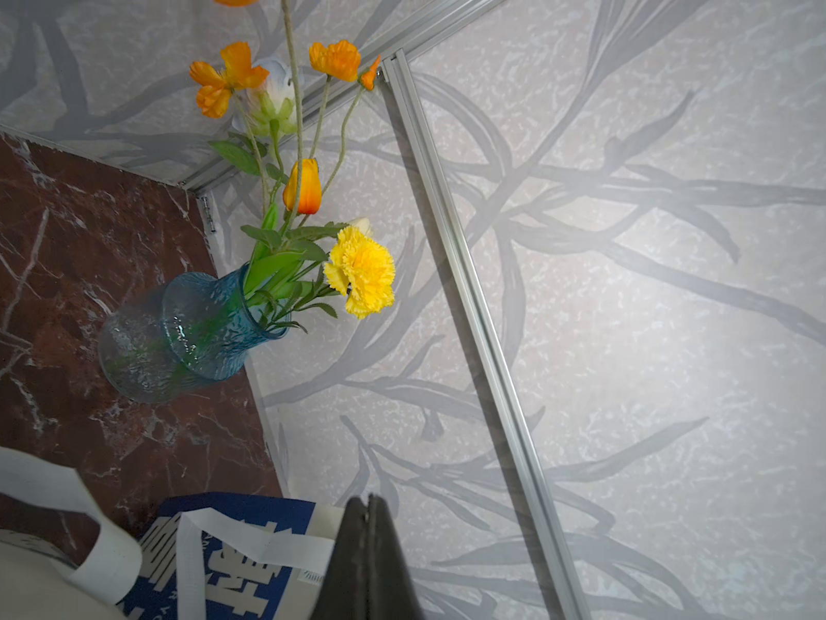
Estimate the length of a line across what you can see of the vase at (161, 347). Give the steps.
Actual size ≈ 17.9 cm
Endpoints: (106, 375), (247, 304)
Size in pixels = √((247 − 106)² + (375 − 304)²) = 158 px
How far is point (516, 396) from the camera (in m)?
0.451
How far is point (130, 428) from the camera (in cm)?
39.7
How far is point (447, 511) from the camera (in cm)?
53.2
